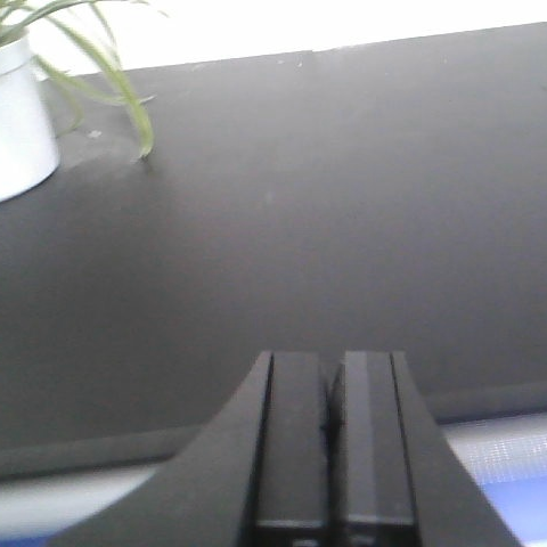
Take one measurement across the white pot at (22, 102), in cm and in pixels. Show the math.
Actual size ≈ 14.2 cm
Edges: (22, 37), (22, 193)
Apparent size = 193 − 37 = 156 px
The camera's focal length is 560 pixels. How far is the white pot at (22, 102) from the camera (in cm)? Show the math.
Depth = focal length × actual size / apparent size = 560 × 14.2 / 156 = 51.0 cm
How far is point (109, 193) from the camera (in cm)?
53.4
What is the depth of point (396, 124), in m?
0.606
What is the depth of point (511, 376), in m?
0.287
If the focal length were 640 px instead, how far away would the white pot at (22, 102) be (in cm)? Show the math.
Depth = focal length × actual size / apparent size = 640 × 14.2 / 156 = 58.3 cm
